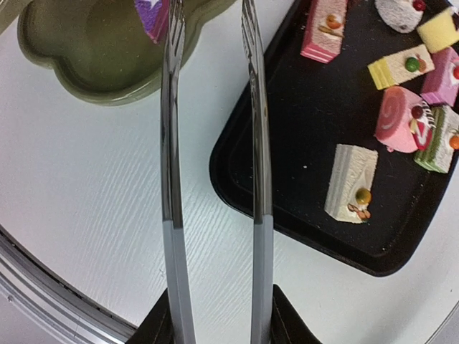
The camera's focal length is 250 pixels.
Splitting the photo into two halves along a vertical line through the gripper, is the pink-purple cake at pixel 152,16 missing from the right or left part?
right
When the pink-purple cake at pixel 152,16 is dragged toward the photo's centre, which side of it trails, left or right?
left
